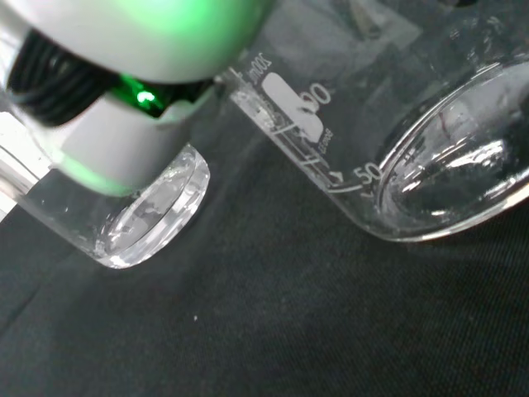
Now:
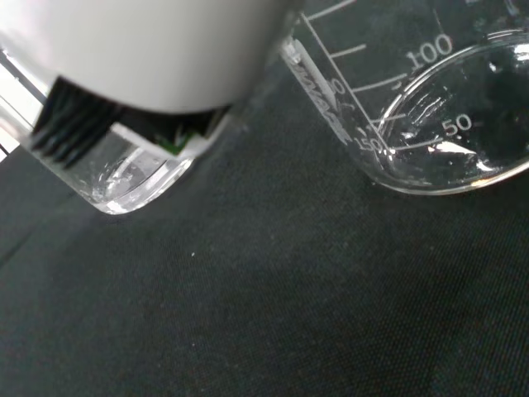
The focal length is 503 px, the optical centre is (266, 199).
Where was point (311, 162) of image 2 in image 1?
[322, 208]
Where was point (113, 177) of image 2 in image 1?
[115, 230]
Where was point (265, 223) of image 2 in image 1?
[274, 282]
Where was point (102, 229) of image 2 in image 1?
[105, 286]
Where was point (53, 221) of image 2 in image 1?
[58, 275]
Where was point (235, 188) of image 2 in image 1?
[241, 239]
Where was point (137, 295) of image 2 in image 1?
[138, 368]
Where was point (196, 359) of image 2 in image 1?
out of view
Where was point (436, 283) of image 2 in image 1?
[481, 368]
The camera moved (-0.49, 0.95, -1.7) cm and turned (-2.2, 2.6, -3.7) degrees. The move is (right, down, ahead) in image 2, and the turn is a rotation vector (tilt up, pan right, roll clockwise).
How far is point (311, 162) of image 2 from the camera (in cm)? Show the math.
In image 1: (322, 208)
Lens distortion: small
With the camera's turn undone = (322, 208) rotated by (2.2, -2.6, 3.7) degrees = (299, 192)
Disparity in y = 192 - 162 = 30 px
Pixels from centre = 192 - 199 = -7 px
Depth = (focal length * move down - pixels from centre * move ahead) / disparity = (503 * 0.95 - (-7) * (-1.7)) / 30 = (477.85 - 11.9) / 30 = 465.95 / 30 = 15.5 cm
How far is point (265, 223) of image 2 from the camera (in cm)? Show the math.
In image 1: (274, 282)
Lens distortion: small
With the camera's turn undone = (274, 282) rotated by (2.2, -2.6, 3.7) degrees = (246, 262)
Disparity in y = 262 - 223 = 39 px
Pixels from centre = 262 - 199 = 63 px
Depth = (focal length * move down - pixels from centre * move ahead) / disparity = (503 * 0.95 - 63 * (-1.7)) / 39 = (477.85 - (-107.1)) / 39 = 584.95 / 39 = 15.0 cm
